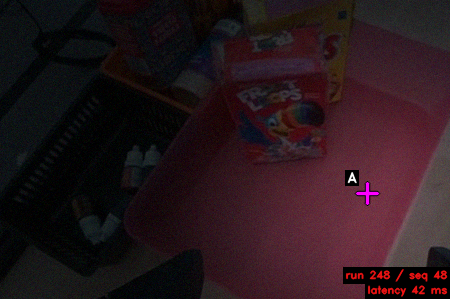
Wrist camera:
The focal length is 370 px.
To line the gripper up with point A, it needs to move 2.8 in to the right.
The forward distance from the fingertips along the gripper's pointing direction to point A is 8.7 in.
